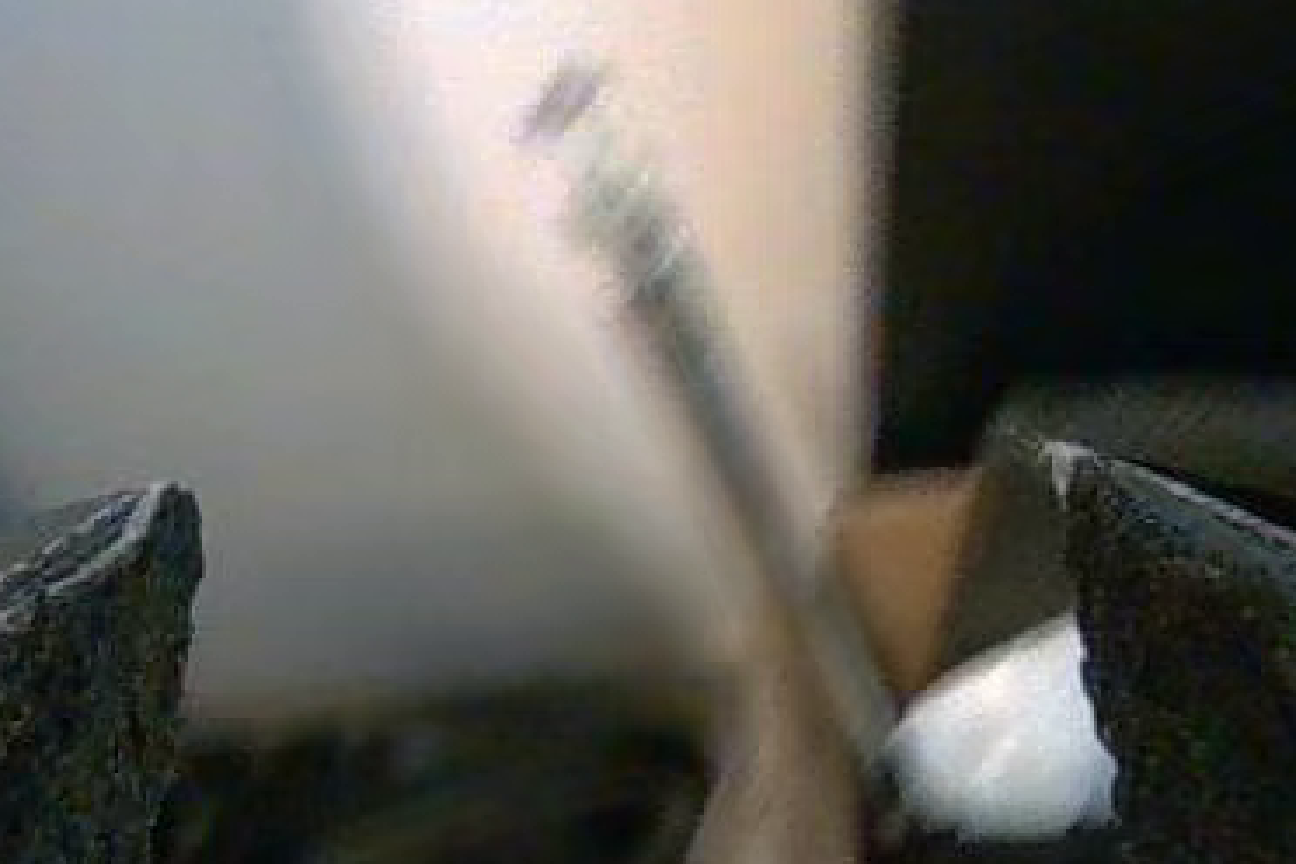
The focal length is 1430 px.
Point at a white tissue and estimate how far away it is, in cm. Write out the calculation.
Pixel: (994, 750)
Edges: (973, 660), (1021, 838)
Size in the image = √((1021 − 973)² + (838 − 660)²) = 184 px
Actual size ≈ 5.4 cm
Depth = focal length × actual size / size in the image = 1430 × 5.4 / 184 = 42.0 cm
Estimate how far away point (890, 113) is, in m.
0.34
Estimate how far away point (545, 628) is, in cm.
84.5
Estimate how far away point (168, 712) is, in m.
0.10
